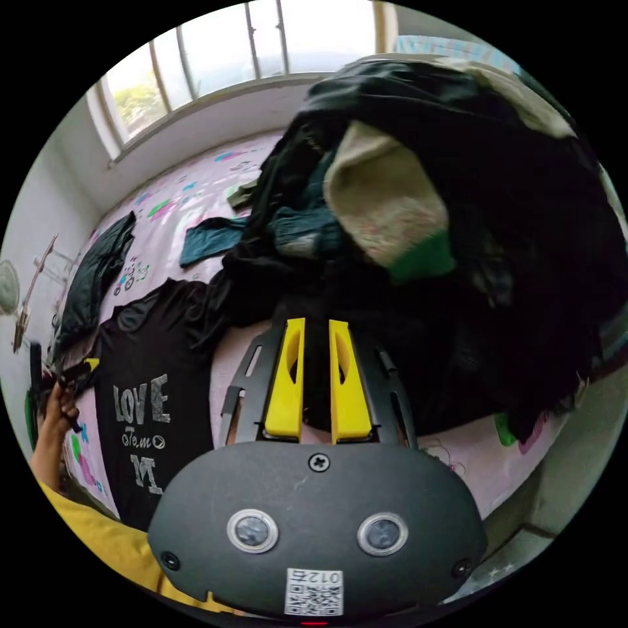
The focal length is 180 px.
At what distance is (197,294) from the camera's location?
355 millimetres

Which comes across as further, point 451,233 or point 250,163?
point 250,163

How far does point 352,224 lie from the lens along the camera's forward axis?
0.192m

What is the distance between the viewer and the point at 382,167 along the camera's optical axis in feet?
0.536

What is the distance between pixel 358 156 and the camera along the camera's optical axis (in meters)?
0.154

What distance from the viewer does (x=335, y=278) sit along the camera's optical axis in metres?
0.208

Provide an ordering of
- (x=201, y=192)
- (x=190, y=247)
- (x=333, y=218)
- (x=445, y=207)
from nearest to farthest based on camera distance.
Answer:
(x=445, y=207) < (x=333, y=218) < (x=190, y=247) < (x=201, y=192)

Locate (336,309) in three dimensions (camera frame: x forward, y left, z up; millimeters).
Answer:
(219, -25, 12)

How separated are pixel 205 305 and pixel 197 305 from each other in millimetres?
24

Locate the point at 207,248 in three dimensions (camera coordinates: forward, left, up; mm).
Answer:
(432, 299, 197)

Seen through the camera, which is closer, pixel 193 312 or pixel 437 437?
pixel 437 437

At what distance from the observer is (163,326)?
34.8 centimetres

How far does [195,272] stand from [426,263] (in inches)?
19.81

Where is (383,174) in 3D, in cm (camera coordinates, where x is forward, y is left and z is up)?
(16.9, -8.1, 17.2)

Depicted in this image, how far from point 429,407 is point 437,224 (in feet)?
0.760

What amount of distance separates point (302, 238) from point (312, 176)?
0.126m

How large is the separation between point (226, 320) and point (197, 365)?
0.359 ft

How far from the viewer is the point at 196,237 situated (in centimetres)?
46.1

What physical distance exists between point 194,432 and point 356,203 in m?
0.451

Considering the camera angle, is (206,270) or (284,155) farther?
(206,270)

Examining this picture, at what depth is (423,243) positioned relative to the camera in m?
0.167

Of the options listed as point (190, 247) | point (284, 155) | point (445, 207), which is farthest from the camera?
point (190, 247)

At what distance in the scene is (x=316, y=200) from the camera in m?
0.254
